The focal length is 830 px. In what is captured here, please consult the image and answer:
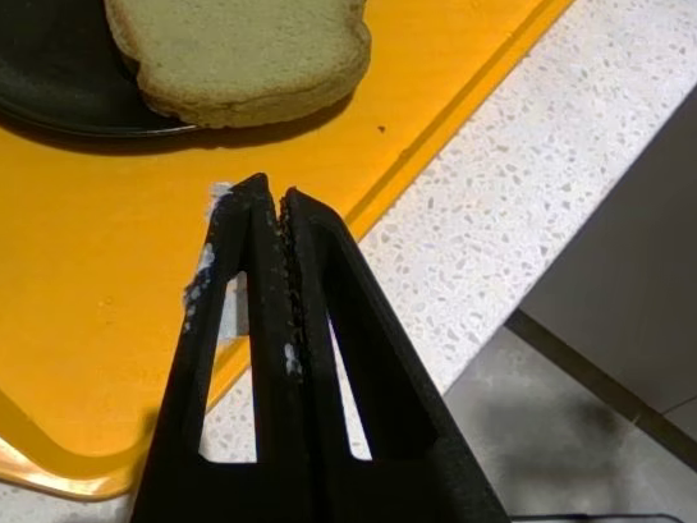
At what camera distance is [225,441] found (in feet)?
0.933

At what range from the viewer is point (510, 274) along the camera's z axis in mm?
334

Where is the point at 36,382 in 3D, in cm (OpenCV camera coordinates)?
(-11.3, 4.4, 28.8)

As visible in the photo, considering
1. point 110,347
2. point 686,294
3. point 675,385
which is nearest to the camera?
point 110,347

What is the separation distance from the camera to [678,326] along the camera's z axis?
0.993 metres

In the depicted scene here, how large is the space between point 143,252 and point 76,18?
11.2 cm

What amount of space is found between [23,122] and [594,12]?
0.840 feet

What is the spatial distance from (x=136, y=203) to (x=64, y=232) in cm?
3.0

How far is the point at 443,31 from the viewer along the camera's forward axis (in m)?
0.379

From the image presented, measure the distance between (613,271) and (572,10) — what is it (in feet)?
2.081

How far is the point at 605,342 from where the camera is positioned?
111.3cm

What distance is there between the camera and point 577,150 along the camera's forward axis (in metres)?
0.363

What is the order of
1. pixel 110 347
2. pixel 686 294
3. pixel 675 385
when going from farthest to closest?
pixel 675 385
pixel 686 294
pixel 110 347

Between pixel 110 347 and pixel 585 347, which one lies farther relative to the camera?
pixel 585 347

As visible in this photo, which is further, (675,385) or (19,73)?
(675,385)

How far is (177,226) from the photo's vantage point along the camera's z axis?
1.051 feet

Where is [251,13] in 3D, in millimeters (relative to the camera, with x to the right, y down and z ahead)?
(-40, -100, 332)

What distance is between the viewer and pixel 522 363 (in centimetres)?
126.3

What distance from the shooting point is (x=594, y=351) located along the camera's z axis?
114.8 centimetres

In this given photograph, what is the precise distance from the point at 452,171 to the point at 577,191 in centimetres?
5.0

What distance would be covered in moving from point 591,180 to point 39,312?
0.225 metres

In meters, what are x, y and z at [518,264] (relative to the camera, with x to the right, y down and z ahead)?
(0.063, 0.000, 0.337)
